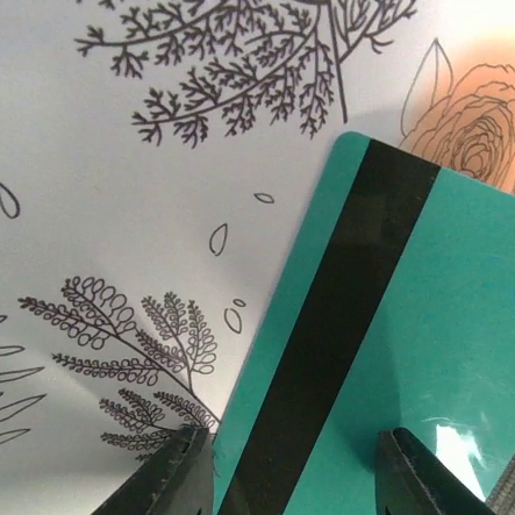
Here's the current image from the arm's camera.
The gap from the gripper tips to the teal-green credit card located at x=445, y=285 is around 0.042 metres.
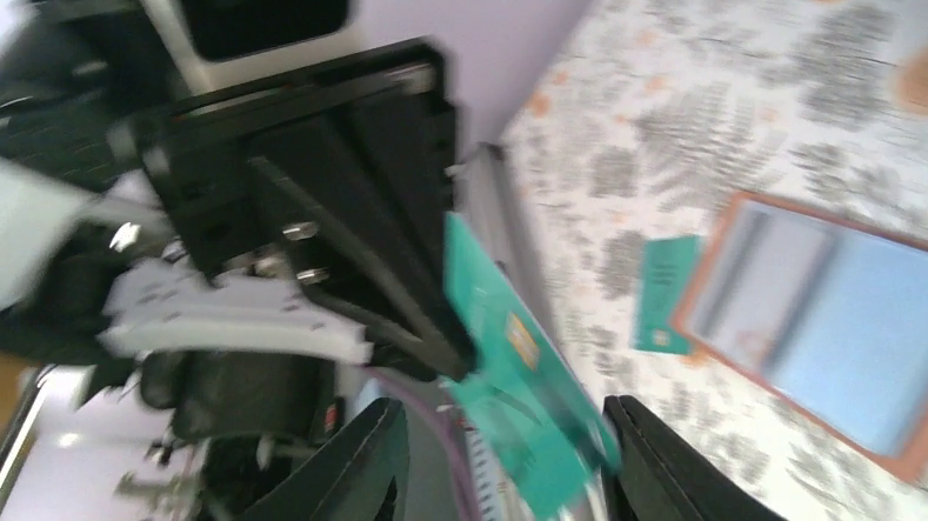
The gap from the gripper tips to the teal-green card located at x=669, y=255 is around 0.310 metres.
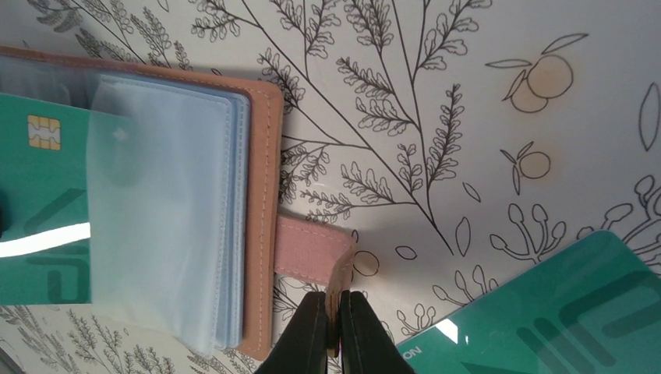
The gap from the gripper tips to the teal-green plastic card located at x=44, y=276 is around 0.124 metres.
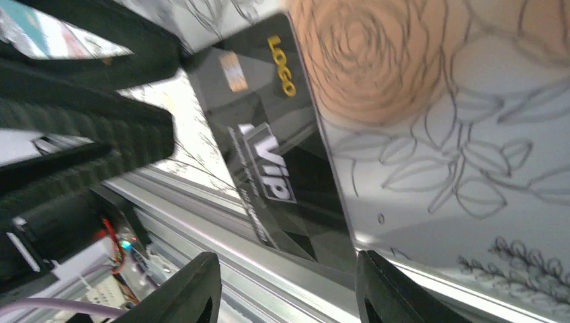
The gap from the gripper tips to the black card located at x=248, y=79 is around 0.062 metres.
